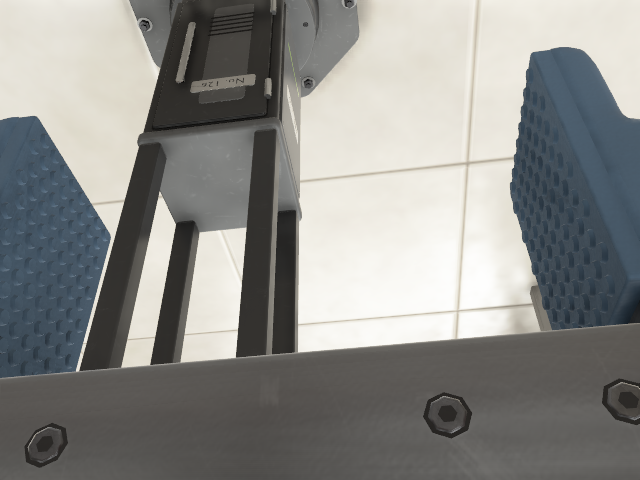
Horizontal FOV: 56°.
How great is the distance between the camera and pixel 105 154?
132.1cm

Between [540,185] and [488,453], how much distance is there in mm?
65

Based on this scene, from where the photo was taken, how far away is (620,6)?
3.533 feet

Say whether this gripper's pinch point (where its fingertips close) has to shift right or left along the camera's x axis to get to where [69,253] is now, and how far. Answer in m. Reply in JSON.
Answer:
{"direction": "left", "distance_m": 0.046}

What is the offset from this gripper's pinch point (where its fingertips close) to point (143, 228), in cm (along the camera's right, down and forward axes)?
(-17.5, 0.6, 49.3)

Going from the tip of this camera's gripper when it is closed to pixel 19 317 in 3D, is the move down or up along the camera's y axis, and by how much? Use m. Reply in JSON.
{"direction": "down", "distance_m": 0.032}

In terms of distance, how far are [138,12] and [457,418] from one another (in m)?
1.089

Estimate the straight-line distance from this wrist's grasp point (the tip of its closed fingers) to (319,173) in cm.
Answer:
125.2

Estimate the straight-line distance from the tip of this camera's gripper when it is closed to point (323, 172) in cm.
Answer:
125.0

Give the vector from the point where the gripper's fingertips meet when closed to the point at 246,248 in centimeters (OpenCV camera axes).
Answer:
(-6.4, 2.6, 44.7)

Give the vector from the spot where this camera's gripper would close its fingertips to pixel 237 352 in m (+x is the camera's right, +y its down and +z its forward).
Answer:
(-0.062, 0.111, 0.375)

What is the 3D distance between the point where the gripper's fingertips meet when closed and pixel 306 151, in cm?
120.7

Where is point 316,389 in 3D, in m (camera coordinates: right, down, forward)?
(0.000, 0.016, 0.066)

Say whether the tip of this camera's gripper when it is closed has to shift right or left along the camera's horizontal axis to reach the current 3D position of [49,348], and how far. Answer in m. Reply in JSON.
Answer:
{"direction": "left", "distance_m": 0.045}

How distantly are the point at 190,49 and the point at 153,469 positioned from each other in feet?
2.672

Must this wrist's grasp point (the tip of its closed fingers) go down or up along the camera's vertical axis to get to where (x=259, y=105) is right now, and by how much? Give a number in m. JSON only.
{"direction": "up", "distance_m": 0.140}

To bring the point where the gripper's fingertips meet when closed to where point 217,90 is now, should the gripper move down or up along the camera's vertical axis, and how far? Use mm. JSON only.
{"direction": "up", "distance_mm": 164}

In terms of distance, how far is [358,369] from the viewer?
0.067 meters

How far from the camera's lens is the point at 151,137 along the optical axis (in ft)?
2.300

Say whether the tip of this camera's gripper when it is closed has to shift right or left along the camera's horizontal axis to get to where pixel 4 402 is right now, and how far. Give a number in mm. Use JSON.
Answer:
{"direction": "left", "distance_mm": 30}
